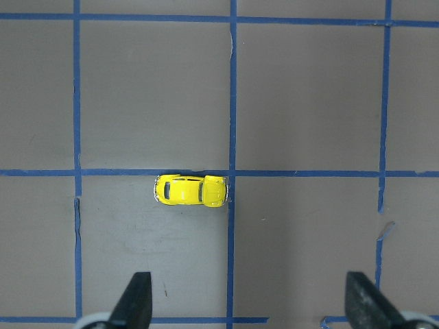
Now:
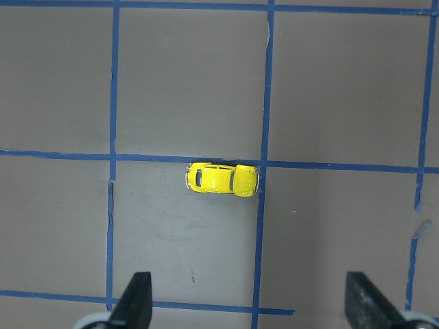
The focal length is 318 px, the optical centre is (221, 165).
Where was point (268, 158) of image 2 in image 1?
[236, 168]
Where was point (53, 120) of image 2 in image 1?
[13, 137]
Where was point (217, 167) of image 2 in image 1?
[186, 179]
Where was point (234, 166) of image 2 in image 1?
[203, 177]
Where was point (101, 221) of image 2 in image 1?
[67, 238]
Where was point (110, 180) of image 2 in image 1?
[76, 196]
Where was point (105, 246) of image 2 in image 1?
[73, 264]
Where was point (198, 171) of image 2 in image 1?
[166, 183]
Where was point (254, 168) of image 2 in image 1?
[222, 179]
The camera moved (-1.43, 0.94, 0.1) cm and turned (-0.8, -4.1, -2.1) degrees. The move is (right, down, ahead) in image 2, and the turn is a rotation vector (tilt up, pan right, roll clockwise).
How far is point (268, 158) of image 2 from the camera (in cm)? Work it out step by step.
Same point in image 1: (236, 168)
Lens distortion: small
Corrected for the turn = (236, 168) rotated by (0.8, 4.1, 2.1) degrees = (259, 165)
Disparity in x = 259 - 268 = -9 px, too small to triangulate
Depth ≈ 50.0 cm
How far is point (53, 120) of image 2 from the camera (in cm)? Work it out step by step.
Same point in image 1: (13, 137)
Lens distortion: small
Corrected for the turn = (13, 137) rotated by (0.8, 4.1, 2.1) degrees = (45, 127)
Disparity in x = 45 - 53 = -8 px, too small to triangulate
Depth ≈ 51.0 cm
